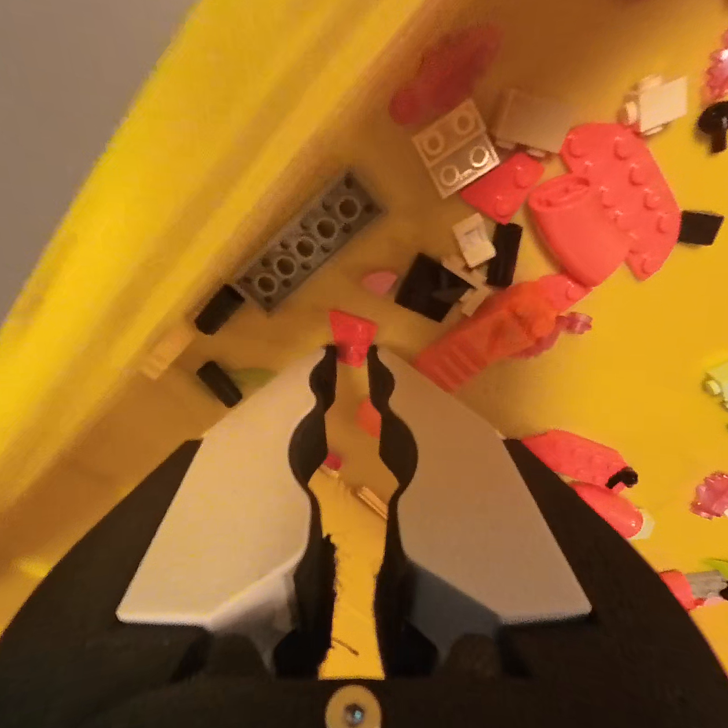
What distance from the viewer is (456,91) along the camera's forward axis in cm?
11.5

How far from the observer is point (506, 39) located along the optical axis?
0.365 feet

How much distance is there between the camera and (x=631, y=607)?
63 millimetres

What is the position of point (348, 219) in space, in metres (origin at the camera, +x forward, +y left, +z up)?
(0.127, 0.004, 0.038)

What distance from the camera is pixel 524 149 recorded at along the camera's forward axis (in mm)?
121

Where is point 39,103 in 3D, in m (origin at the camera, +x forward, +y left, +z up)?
(0.122, 0.082, 0.065)

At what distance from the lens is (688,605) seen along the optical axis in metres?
0.20

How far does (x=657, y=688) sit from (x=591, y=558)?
0.062ft

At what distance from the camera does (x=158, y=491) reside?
8.1cm

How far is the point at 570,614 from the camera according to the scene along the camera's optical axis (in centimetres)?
6.2

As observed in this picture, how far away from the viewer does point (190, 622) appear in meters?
0.06

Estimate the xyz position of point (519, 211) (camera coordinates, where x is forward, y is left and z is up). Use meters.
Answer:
(0.131, -0.042, 0.041)

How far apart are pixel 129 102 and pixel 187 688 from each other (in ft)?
0.43

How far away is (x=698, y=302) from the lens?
5.59 inches

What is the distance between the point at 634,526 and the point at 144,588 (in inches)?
6.81
